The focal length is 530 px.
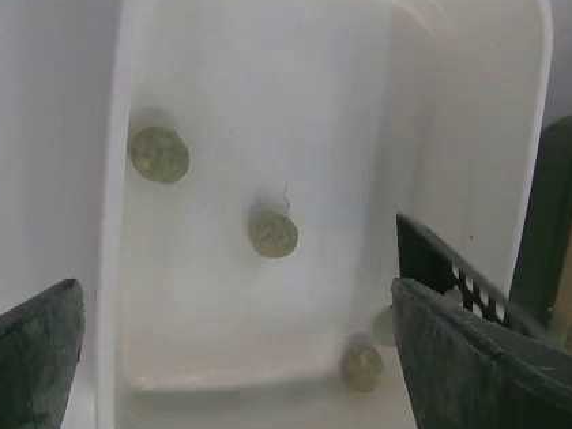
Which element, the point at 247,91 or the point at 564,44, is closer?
the point at 247,91

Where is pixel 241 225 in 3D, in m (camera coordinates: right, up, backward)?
(-0.030, -0.007, -0.356)

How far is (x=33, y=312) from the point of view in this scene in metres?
0.113

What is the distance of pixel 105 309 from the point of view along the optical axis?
0.253 m

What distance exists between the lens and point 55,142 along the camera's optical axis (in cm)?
29.0

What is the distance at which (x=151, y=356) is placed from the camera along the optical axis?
0.344m

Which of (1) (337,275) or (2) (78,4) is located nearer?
(2) (78,4)

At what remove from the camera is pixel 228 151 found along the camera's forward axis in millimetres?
342

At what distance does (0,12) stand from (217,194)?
159 millimetres

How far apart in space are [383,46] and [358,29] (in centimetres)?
2.4

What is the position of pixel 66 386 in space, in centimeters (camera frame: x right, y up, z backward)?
(-5.6, -4.4, -13.0)

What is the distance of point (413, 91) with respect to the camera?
40.5cm

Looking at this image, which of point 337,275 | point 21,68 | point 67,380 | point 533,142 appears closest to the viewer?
point 67,380

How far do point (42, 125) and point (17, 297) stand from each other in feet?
0.331

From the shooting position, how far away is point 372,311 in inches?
16.77

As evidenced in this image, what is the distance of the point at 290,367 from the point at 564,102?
0.334m

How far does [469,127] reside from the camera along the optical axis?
1.300 ft

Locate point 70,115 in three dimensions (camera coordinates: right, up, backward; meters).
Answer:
(-0.122, 0.056, -0.292)

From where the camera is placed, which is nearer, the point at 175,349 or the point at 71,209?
the point at 71,209

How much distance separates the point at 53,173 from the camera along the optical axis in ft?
0.962

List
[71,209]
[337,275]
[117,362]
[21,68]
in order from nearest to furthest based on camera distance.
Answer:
[21,68], [71,209], [117,362], [337,275]

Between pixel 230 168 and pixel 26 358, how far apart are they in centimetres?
24.7
